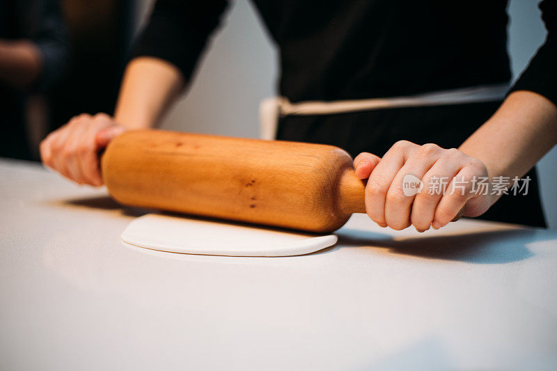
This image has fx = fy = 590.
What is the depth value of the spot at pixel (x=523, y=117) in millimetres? 448 millimetres
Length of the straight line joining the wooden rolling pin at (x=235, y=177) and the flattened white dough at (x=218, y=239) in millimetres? 51 millimetres
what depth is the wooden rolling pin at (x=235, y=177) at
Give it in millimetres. 456 millimetres
